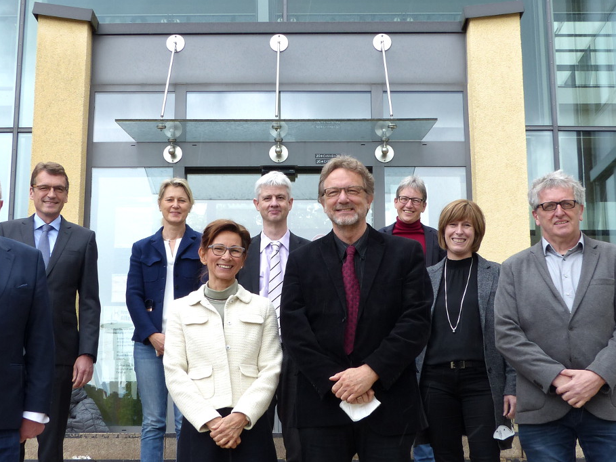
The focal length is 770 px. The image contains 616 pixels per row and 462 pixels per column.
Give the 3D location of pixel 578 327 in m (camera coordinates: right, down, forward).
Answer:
(1.24, 0.44, 3.59)

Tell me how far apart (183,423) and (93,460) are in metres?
1.75

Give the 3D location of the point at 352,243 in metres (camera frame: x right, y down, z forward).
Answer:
(0.20, 0.06, 3.50)

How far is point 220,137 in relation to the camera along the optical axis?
7044 millimetres

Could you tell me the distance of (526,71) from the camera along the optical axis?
761 centimetres

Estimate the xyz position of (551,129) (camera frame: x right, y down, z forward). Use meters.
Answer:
(2.35, -0.98, 7.53)

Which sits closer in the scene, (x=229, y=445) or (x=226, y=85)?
(x=229, y=445)

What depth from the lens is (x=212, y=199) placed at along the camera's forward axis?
23.2ft

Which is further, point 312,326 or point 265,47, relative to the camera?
point 265,47

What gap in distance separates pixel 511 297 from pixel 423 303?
663 millimetres

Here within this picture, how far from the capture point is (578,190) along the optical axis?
12.4ft

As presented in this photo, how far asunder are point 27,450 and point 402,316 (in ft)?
10.1

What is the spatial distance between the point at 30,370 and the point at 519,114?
17.2 feet

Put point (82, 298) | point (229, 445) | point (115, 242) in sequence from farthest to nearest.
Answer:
point (115, 242) > point (82, 298) > point (229, 445)

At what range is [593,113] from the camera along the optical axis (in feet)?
25.1

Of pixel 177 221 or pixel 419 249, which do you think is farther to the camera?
pixel 177 221

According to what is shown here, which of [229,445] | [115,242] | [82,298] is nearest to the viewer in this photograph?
[229,445]

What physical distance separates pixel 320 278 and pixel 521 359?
3.39 feet

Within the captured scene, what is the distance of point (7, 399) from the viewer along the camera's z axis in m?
3.20

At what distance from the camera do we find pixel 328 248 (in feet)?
11.4

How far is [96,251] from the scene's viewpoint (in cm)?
446

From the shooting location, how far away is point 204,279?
4395 mm

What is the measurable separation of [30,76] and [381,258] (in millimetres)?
5279
